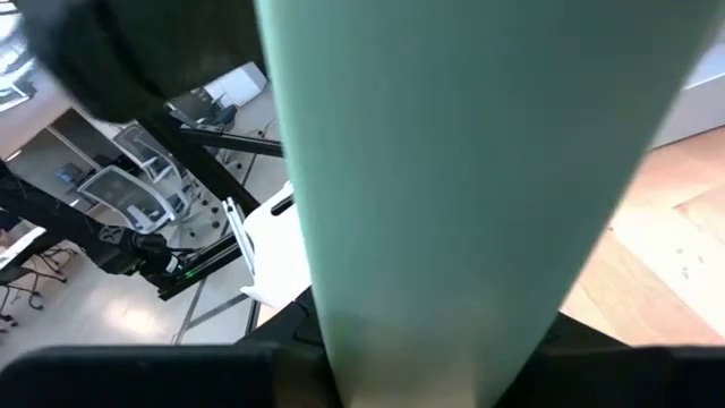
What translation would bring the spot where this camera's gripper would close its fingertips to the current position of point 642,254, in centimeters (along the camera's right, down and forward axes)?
(20.7, 1.9, 17.4)

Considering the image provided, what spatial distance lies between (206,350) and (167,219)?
3.58 meters

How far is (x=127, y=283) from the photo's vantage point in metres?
3.68

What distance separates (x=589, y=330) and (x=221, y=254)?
708 millimetres

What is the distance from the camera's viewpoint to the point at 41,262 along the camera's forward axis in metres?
4.79

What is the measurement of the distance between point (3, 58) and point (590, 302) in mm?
6062

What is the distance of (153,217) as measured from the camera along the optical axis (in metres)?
3.18

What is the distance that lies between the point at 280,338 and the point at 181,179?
4.03m

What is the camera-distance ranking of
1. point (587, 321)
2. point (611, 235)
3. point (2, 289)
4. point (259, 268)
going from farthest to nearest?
point (2, 289) > point (259, 268) > point (611, 235) > point (587, 321)

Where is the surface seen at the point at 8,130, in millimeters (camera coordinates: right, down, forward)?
(-4108, -866, 4199)

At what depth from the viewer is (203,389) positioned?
0.04m

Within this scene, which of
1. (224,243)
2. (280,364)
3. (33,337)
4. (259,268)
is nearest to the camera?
(280,364)

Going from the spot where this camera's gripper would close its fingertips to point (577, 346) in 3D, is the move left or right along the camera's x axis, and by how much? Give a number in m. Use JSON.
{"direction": "right", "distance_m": 0.023}

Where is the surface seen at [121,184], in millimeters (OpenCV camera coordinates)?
(-2020, -181, 3029)

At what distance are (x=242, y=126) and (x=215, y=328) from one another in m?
2.99

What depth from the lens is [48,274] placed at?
4.57 metres

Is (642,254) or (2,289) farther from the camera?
(2,289)

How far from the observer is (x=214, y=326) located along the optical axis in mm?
2201

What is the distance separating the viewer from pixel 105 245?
2.110ft

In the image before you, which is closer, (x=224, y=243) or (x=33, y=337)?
(x=224, y=243)

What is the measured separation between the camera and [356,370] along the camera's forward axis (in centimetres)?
6.5

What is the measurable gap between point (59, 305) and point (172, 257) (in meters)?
5.04

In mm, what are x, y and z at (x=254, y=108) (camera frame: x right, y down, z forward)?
(-1465, -1302, 4875)

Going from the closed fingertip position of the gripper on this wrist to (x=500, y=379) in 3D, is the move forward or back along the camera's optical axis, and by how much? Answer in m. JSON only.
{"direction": "back", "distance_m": 0.047}

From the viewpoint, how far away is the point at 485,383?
0.209 feet

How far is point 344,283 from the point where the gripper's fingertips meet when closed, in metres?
0.06

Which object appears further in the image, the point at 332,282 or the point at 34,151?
the point at 34,151
